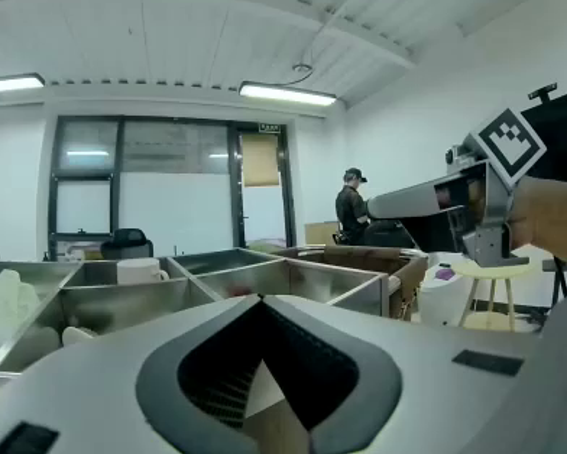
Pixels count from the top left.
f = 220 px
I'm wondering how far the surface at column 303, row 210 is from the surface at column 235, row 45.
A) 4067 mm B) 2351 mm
B
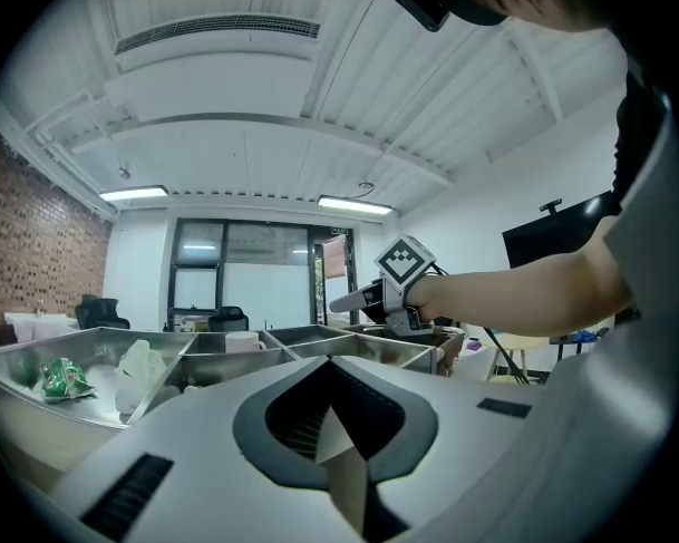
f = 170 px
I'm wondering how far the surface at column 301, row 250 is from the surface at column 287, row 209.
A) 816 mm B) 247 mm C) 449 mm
A
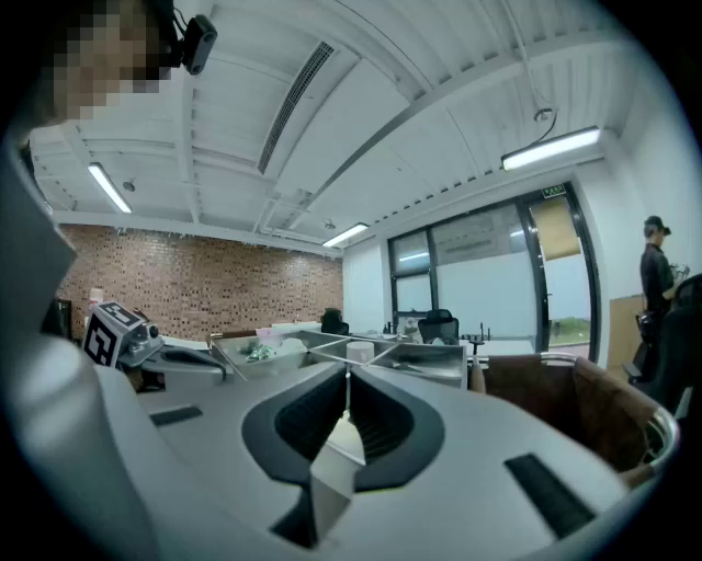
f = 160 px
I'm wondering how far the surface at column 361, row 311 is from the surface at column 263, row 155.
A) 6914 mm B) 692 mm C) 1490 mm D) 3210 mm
D
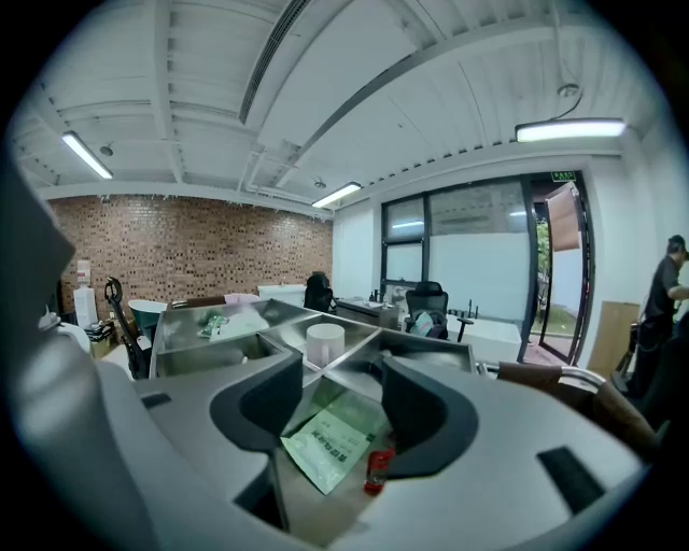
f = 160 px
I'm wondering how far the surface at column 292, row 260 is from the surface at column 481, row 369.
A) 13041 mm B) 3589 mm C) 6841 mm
B
